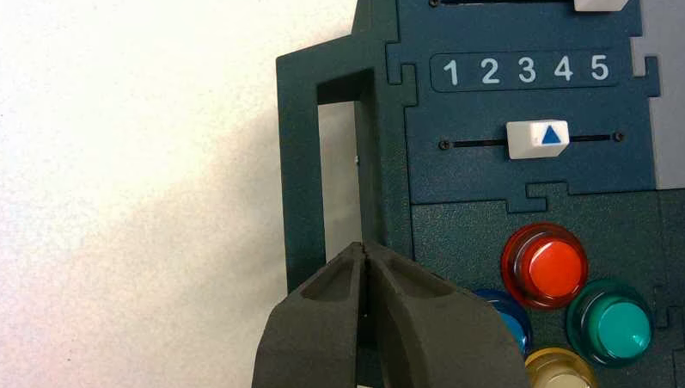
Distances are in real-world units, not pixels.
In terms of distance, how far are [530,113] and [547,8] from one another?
0.044 metres

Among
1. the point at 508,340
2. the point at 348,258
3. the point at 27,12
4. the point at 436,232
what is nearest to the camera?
the point at 508,340

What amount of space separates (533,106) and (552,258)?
5.9 centimetres

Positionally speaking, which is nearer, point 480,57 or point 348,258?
point 348,258

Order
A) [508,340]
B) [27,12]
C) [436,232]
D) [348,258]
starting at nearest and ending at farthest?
[508,340], [348,258], [436,232], [27,12]

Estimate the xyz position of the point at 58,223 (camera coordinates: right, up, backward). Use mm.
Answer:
(-164, -17, -212)

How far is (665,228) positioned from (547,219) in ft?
0.163

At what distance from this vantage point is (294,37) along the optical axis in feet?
0.737

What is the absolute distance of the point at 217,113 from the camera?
22.0 centimetres

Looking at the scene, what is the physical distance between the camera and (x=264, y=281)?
0.727ft

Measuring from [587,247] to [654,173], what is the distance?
0.041 metres

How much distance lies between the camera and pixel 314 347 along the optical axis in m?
0.071

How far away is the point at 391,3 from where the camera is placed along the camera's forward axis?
0.468 feet

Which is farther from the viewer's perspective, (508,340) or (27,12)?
(27,12)

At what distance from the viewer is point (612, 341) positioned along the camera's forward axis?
13.5 cm

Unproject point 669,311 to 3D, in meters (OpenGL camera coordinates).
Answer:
(0.128, -0.046, -0.146)

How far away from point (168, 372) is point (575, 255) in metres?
0.219

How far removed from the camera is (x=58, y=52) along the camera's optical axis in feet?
0.701

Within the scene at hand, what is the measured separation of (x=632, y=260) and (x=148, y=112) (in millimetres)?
250

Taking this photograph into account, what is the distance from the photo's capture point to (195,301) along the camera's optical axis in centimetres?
21.8

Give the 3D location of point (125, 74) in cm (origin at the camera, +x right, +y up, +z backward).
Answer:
(-12.8, 7.0, -21.6)

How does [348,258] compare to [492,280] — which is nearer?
[348,258]

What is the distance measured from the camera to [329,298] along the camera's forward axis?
89 mm
